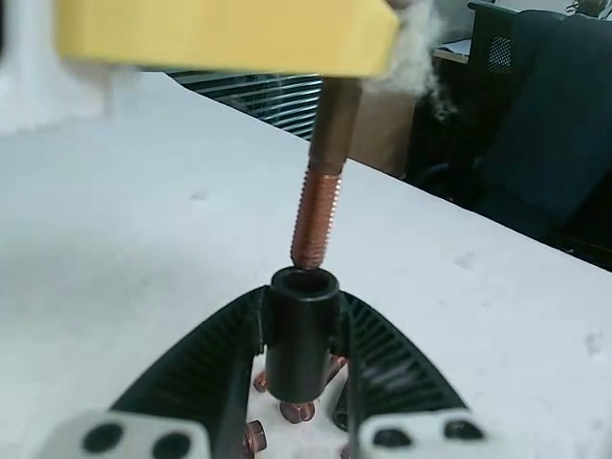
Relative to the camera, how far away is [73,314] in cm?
29.0

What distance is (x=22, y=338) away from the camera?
26.8cm

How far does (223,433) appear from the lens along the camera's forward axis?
0.255 feet

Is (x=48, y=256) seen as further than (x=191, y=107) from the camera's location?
No

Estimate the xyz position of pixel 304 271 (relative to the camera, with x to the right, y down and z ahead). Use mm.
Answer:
(-3, 12, 129)

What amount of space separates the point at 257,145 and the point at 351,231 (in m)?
0.220

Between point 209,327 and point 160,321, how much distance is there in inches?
8.22

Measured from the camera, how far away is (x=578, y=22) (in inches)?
22.55

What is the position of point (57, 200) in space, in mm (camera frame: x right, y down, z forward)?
(-235, -27, 399)

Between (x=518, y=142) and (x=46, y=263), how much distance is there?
63.1 centimetres

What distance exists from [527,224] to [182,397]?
69.6 cm

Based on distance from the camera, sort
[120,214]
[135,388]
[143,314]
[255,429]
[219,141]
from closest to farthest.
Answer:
[135,388]
[255,429]
[143,314]
[120,214]
[219,141]

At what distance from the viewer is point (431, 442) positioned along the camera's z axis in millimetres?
73

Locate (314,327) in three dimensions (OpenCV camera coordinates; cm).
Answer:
(0.0, 2.7, 12.0)

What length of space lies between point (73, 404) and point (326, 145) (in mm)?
215

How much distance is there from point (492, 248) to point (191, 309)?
31.3 centimetres

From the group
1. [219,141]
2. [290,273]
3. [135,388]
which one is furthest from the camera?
[219,141]

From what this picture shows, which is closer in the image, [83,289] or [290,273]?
[290,273]

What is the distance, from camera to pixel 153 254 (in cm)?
35.5

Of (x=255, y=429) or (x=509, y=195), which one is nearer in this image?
(x=255, y=429)

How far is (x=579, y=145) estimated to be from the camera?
0.604 m

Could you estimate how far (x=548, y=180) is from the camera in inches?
25.27

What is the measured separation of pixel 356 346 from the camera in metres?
0.101
